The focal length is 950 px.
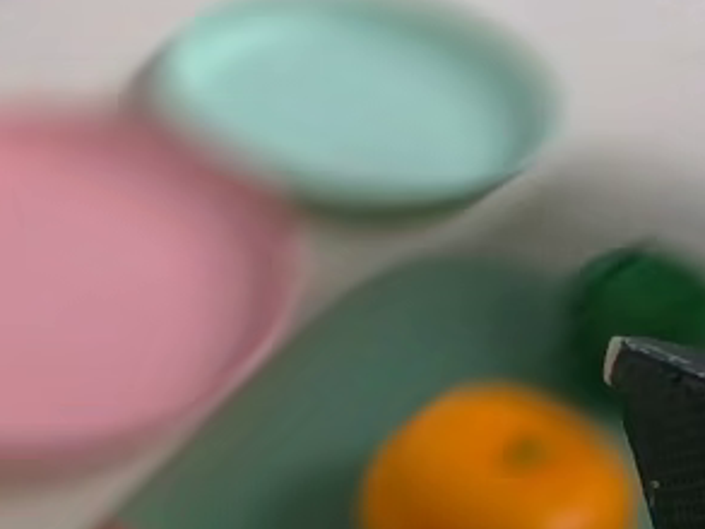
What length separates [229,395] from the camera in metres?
0.336

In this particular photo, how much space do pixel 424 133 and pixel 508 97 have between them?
59 millimetres

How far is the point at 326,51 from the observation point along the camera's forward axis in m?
0.526

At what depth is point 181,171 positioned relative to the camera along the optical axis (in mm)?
415

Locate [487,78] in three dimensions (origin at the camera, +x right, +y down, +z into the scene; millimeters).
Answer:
(69, -98, 521)

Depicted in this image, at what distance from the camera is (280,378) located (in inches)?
13.63

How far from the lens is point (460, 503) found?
25.3cm

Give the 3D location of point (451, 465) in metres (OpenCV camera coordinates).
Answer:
(0.026, 0.054, 0.259)

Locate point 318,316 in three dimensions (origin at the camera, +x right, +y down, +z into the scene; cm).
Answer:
(-1.4, 2.0, 37.5)

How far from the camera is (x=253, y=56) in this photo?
0.520m

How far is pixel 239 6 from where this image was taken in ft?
1.760

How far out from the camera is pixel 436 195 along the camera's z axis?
1.411ft

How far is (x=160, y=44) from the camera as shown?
1.765ft
